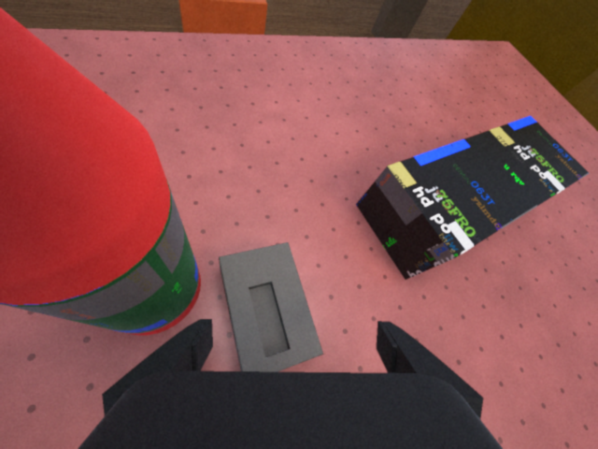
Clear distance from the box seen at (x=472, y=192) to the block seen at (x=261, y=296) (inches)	3
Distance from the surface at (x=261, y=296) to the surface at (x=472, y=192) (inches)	7
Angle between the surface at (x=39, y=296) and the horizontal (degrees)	90
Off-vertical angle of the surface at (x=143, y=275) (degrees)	0
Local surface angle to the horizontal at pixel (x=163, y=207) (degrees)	90
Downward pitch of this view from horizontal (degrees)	60
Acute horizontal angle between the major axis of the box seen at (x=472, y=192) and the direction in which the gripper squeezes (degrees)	29
